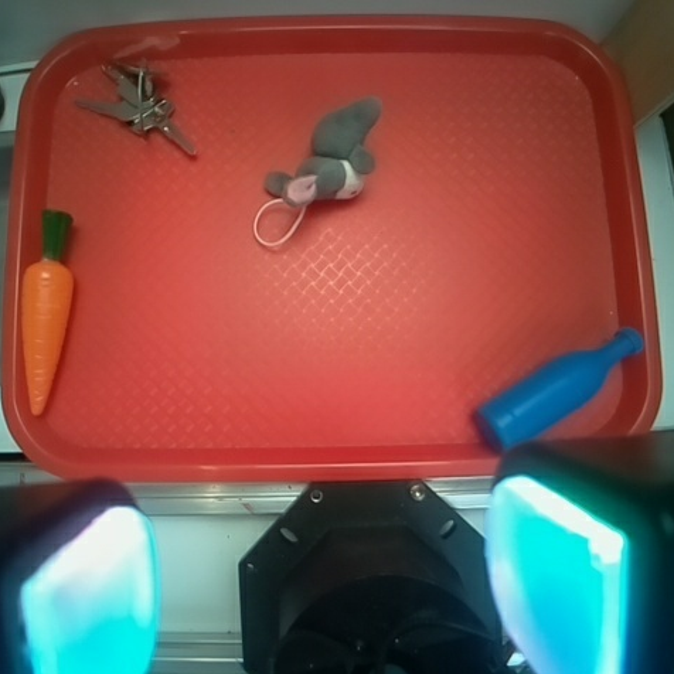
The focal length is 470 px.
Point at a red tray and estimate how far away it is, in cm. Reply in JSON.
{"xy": [320, 460], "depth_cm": 28.6}
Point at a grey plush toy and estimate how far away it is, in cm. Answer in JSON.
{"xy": [334, 156], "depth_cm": 29.6}
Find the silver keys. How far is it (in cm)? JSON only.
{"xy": [138, 106], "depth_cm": 31.2}
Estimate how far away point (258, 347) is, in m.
0.303
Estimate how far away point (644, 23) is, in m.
0.282
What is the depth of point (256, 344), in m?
0.303
